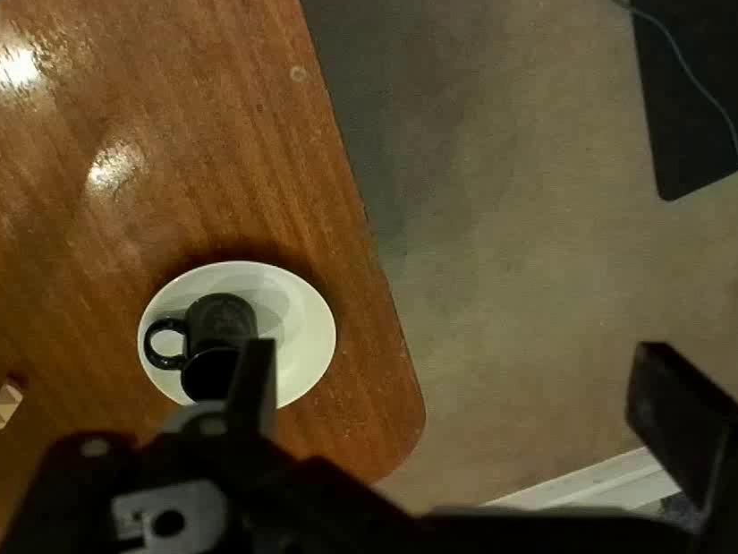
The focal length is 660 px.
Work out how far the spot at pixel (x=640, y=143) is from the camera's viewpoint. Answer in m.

Looks like 1.745 m.

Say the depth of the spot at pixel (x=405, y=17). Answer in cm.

144.8 cm or so.

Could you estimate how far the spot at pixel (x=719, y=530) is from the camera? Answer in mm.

I'd say 86 mm.

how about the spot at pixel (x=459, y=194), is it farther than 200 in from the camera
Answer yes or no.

No

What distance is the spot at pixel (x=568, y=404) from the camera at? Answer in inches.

It's roughly 88.8 in from the lens.

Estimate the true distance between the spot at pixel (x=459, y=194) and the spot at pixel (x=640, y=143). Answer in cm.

Estimated: 48.0 cm.

